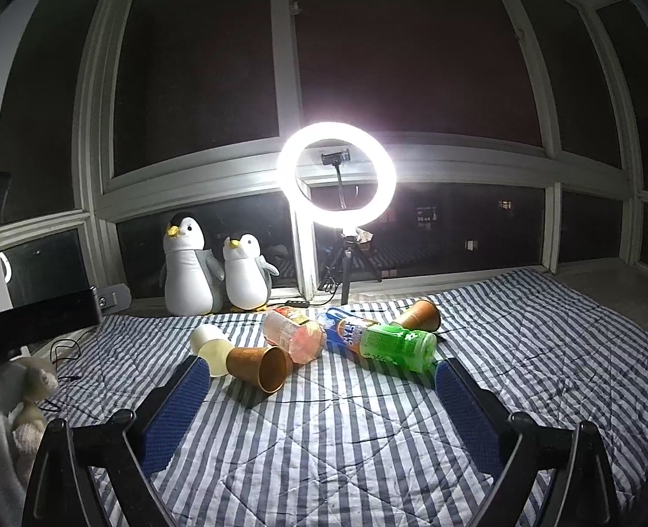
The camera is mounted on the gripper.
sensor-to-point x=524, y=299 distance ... 56 cm
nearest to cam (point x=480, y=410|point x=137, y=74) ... point x=480, y=410
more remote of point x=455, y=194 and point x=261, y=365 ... point x=455, y=194
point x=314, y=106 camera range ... 71 cm
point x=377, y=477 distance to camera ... 24 cm
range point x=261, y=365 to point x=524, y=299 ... 62 cm
